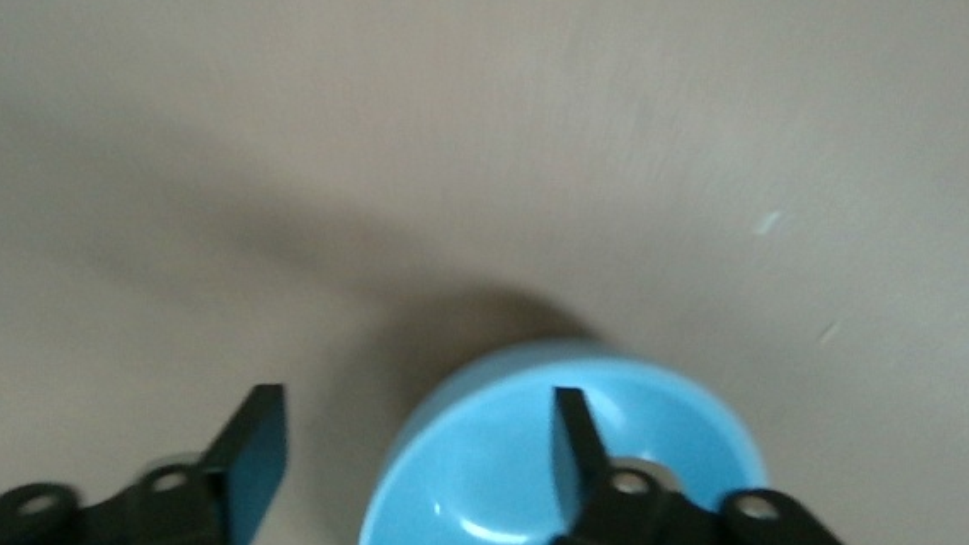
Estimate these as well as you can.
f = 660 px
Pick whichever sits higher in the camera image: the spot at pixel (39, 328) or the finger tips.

The spot at pixel (39, 328) is higher in the camera image.

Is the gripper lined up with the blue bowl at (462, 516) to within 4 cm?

No.

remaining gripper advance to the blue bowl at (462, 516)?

About 0.074 m along the axis.

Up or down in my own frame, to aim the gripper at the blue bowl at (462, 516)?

The gripper should go down.

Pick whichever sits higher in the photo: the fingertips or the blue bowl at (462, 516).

The fingertips are higher in the photo.

